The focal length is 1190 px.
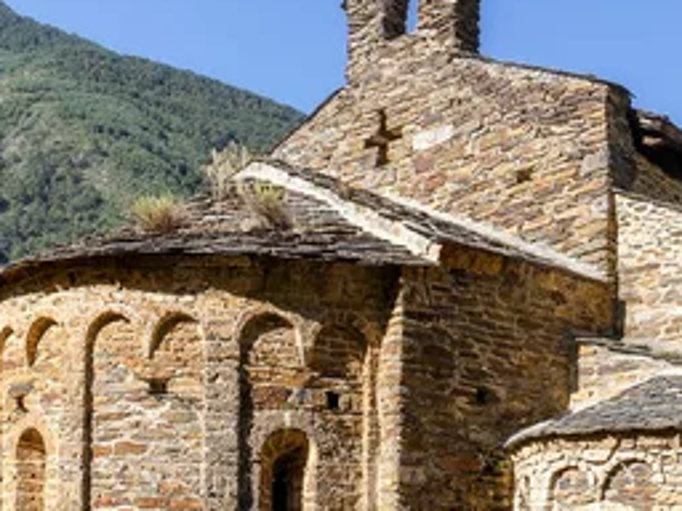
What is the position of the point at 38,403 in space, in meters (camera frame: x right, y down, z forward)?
(-2.97, 1.47, 12.06)

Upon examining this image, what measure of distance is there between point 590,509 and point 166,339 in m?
4.25

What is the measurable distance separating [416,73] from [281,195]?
3934 mm

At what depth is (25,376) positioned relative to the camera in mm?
12292

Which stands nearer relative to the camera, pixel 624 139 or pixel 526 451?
pixel 526 451

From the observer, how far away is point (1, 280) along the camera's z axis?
12.6m

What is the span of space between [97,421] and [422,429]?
10.0 ft

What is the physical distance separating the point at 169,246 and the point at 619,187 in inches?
207

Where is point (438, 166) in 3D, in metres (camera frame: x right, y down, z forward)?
(1.23, -1.12, 15.04)

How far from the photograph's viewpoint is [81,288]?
38.5 ft

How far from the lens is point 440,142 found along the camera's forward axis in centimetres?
1505

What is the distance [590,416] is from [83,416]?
4751 mm

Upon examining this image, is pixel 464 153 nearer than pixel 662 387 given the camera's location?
No

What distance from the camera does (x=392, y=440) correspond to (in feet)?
36.4

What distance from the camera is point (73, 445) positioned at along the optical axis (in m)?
11.4

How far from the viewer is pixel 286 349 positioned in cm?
1123

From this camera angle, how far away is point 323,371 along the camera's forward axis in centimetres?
1127

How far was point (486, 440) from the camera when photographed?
1174 cm

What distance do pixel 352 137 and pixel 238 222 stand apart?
14.5 ft

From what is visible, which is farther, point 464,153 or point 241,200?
point 464,153

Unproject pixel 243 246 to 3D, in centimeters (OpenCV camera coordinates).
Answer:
(-89, -8, 1115)
